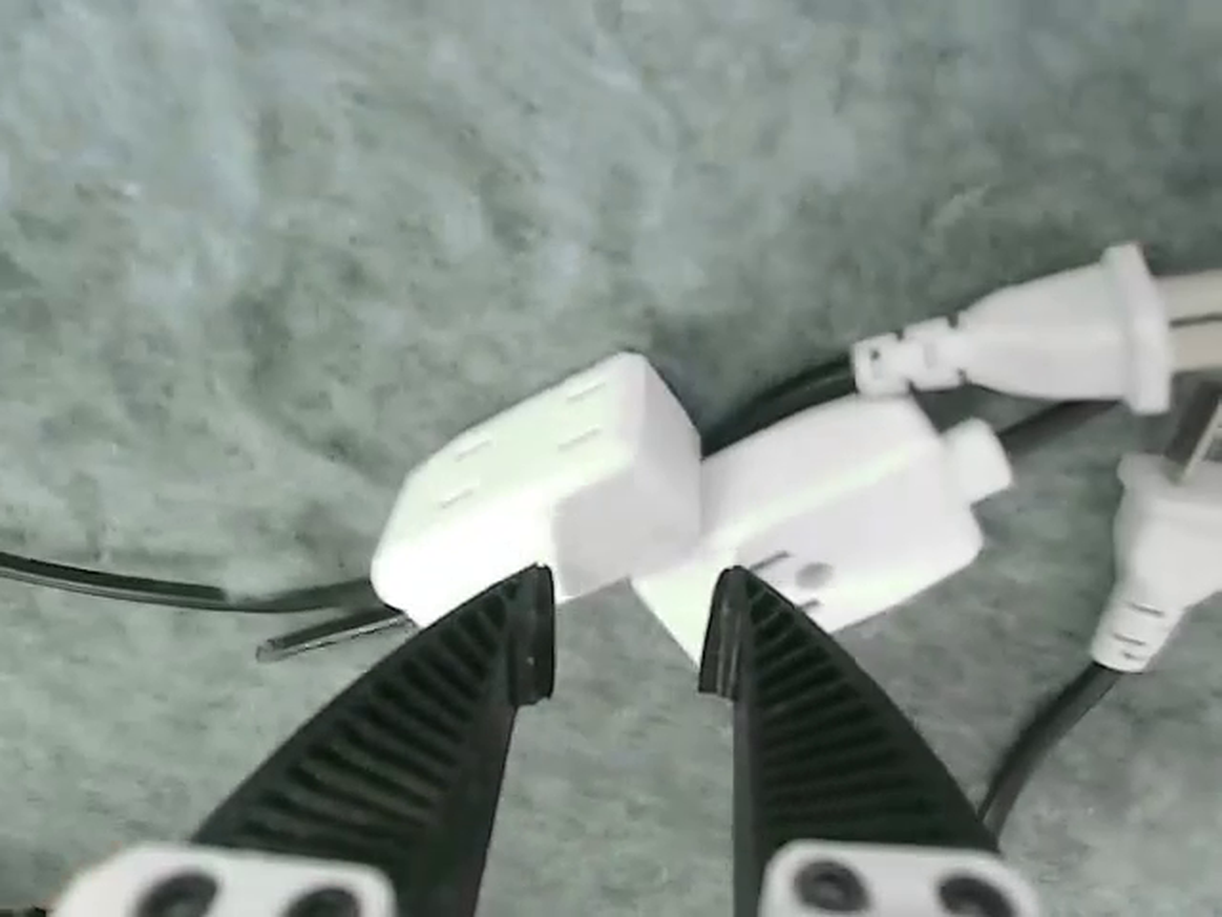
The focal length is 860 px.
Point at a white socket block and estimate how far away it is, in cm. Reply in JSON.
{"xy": [545, 490], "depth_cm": 12.9}
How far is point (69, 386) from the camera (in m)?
0.153
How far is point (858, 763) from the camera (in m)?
0.092
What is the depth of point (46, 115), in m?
0.128
